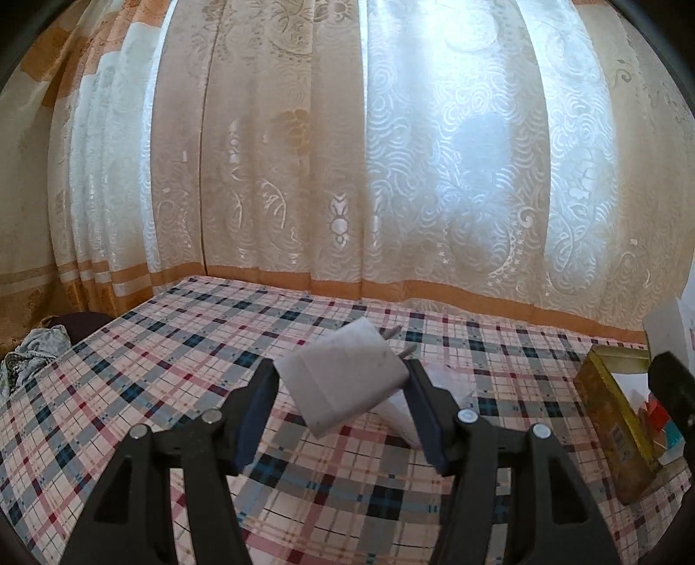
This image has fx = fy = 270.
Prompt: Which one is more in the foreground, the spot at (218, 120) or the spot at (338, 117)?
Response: spot at (338, 117)

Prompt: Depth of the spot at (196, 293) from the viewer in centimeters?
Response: 41.8

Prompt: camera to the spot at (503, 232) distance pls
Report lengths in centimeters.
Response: 31.2

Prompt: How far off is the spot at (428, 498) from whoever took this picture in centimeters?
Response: 13.4

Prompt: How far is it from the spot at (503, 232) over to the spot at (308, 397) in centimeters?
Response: 34.6

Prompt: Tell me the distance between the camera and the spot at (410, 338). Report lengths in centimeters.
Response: 32.2

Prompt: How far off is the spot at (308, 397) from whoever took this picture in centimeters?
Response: 9.7

